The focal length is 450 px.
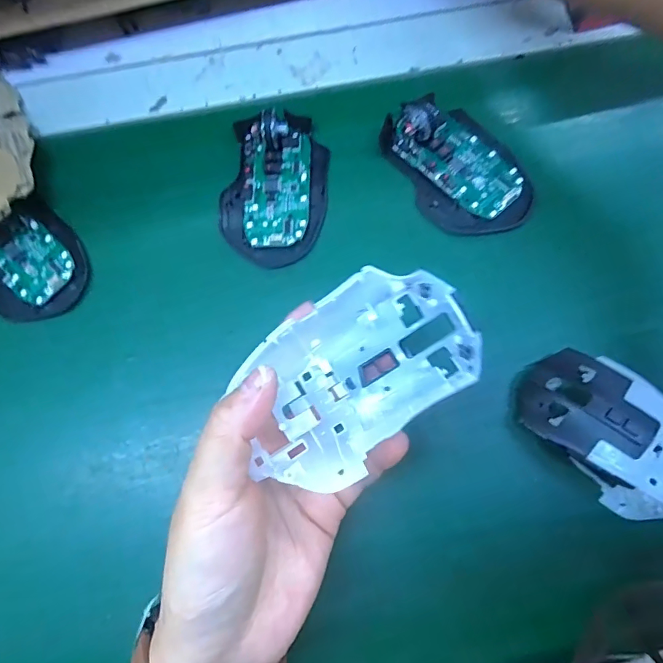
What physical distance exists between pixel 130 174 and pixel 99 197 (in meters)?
0.028

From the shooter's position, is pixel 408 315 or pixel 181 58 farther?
pixel 181 58

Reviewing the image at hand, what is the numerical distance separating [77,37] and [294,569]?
428mm

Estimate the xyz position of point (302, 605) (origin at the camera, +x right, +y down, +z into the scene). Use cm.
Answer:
(-1.2, 11.3, 18.3)

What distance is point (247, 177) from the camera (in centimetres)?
32.0

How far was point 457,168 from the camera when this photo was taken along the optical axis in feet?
1.025

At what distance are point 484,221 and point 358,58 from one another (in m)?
0.168

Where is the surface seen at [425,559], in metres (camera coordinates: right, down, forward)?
(0.064, 0.155, 0.303)

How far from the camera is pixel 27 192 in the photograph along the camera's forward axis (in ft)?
1.024

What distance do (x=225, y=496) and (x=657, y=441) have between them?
224 millimetres

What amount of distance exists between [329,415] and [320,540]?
55mm

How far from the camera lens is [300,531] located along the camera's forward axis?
0.654 ft

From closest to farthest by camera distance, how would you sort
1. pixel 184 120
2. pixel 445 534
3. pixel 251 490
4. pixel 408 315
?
pixel 251 490, pixel 408 315, pixel 445 534, pixel 184 120

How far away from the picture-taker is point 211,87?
0.353 m

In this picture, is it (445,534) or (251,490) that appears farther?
(445,534)

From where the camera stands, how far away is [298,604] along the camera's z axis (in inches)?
7.18

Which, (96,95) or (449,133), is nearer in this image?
(449,133)

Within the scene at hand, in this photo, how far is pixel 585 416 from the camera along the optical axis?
24.6cm

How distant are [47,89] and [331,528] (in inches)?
15.68

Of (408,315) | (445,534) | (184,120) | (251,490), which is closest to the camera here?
(251,490)

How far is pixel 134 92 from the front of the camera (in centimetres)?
35.6

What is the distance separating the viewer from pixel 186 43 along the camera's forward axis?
364 mm

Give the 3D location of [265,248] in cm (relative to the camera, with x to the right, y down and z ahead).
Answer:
(-4.6, -5.8, 31.0)
